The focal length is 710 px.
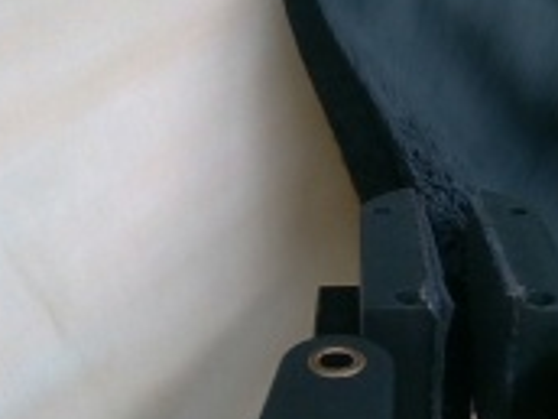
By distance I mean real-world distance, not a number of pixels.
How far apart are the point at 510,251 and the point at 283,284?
9.8 centimetres

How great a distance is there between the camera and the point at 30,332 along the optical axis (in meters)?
0.165

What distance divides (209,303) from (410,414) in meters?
0.100

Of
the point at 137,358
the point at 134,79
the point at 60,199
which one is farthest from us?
the point at 134,79

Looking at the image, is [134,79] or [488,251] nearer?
[488,251]

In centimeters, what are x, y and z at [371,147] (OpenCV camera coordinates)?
(2.2, -1.5, 16.7)

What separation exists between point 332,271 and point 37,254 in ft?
0.233

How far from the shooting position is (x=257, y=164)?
0.658 ft

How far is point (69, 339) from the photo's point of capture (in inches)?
6.50

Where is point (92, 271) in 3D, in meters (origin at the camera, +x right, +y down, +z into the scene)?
(-0.043, 0.015, 0.175)

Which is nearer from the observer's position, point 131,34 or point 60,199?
point 60,199

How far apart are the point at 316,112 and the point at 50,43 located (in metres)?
0.080

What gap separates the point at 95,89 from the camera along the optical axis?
0.208 metres

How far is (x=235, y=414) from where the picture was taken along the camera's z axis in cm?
16.0

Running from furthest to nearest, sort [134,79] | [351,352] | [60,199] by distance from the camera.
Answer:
[134,79] → [60,199] → [351,352]

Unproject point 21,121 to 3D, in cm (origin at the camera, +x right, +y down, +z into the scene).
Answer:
(-6.7, -2.3, 19.8)

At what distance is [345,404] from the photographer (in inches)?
2.60

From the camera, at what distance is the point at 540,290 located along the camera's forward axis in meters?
0.078

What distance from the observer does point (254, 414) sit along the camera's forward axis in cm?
16.0

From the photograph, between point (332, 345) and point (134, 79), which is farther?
point (134, 79)

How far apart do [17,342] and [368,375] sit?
0.114 meters

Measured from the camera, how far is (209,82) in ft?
0.708
